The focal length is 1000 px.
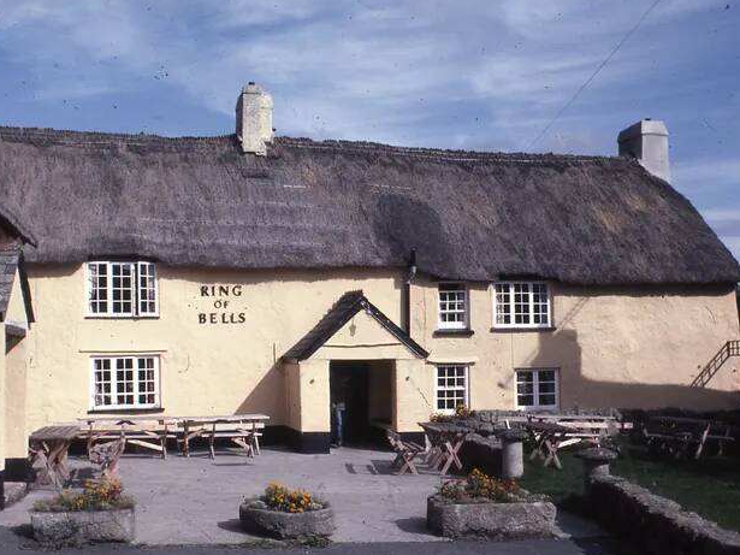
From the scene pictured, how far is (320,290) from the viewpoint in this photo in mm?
22333

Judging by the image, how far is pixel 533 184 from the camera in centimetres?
2636

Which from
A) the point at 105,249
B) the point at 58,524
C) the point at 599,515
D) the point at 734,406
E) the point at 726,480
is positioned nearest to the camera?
the point at 58,524

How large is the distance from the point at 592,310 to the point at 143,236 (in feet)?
35.5

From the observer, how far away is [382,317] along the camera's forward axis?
828 inches

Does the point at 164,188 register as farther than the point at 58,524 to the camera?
Yes

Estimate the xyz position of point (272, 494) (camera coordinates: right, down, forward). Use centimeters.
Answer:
(-109, 241, 1105)

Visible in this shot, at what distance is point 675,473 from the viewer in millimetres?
15796

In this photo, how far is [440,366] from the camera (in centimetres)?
2349

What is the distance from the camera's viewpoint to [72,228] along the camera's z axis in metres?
20.9

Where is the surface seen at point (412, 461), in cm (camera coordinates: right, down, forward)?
(74, 325, 1759)

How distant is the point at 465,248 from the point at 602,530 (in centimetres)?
1244

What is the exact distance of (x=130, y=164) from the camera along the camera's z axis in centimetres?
2313

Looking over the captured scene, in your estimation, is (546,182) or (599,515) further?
(546,182)

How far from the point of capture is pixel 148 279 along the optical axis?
21.4 m

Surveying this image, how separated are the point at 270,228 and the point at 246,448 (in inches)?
199

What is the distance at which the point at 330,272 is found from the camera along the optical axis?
22410 millimetres

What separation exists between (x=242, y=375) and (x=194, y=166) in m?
5.27

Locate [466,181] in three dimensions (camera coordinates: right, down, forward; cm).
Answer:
(246, -247, 2577)

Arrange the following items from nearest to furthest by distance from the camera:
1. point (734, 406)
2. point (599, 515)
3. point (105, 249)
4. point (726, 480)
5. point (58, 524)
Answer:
point (58, 524) → point (599, 515) → point (726, 480) → point (105, 249) → point (734, 406)

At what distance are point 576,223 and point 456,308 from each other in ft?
13.5

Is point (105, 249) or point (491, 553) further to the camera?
point (105, 249)

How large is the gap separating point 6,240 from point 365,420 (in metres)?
10.7
